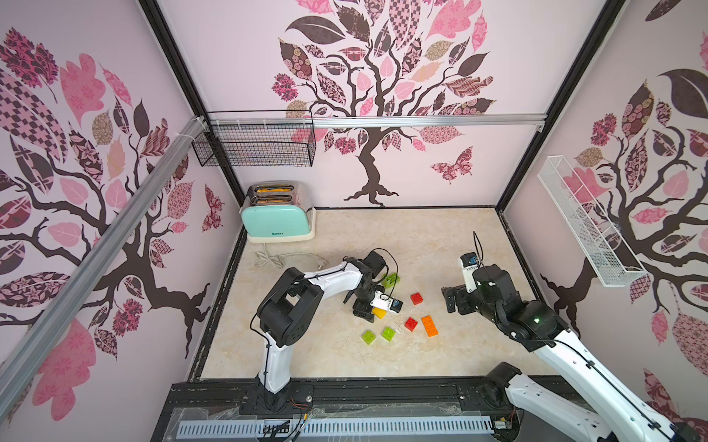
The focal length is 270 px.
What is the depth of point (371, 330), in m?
0.880
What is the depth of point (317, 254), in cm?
107.2
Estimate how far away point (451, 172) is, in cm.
114.4
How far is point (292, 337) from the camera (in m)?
0.516
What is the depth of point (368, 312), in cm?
81.1
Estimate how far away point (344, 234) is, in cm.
115.6
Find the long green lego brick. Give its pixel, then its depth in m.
(389, 282), 0.956 m
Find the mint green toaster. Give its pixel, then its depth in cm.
(270, 208), 100.6 cm
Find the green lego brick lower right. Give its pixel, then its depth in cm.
(388, 334), 85.6 cm
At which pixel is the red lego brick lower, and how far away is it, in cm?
(411, 324), 87.2 cm
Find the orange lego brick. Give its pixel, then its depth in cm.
(431, 329), 87.4 cm
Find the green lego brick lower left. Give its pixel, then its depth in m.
(368, 337), 0.853 m
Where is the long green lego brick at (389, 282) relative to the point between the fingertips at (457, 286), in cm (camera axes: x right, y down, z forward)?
-17.2, 2.5, 19.8
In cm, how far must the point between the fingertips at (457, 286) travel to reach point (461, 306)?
10.7
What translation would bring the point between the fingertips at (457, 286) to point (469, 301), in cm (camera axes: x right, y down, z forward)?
-1.2, 1.5, -11.3
